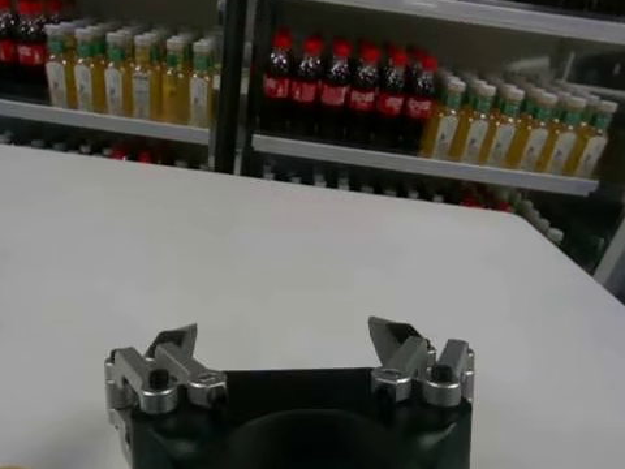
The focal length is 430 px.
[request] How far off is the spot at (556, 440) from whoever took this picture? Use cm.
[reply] 29.6 cm
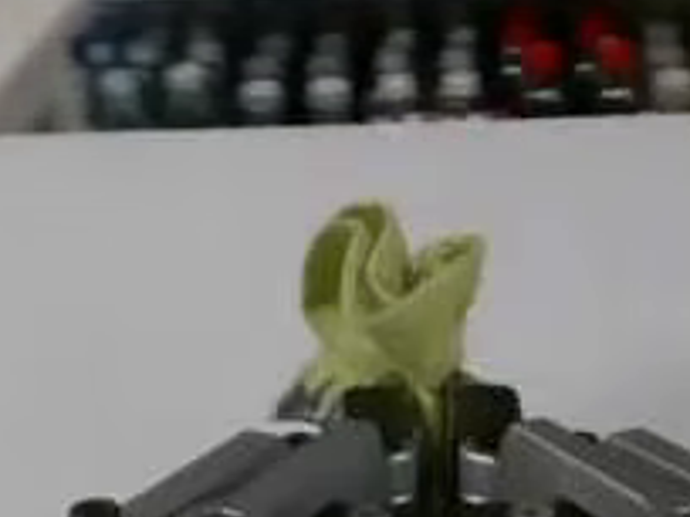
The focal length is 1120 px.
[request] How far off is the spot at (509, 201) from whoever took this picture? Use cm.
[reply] 54.6 cm
